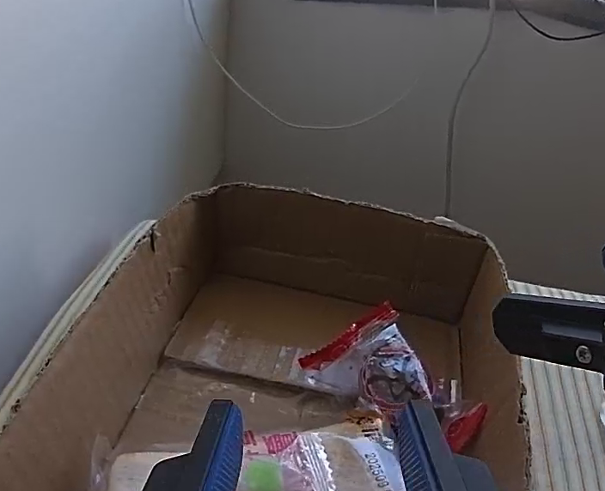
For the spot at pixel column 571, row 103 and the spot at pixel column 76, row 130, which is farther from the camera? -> the spot at pixel column 571, row 103
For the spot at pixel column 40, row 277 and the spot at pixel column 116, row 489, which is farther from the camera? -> the spot at pixel column 40, row 277
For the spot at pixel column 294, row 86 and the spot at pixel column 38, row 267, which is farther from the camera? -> the spot at pixel column 294, row 86
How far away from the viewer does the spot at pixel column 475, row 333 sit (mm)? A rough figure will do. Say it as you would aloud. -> two hundred sixty-one millimetres
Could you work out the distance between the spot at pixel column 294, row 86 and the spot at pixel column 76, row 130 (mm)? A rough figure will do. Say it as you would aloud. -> three hundred seventy-one millimetres
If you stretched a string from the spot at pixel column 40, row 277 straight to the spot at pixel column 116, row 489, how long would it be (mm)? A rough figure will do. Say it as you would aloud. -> one hundred eighty-one millimetres
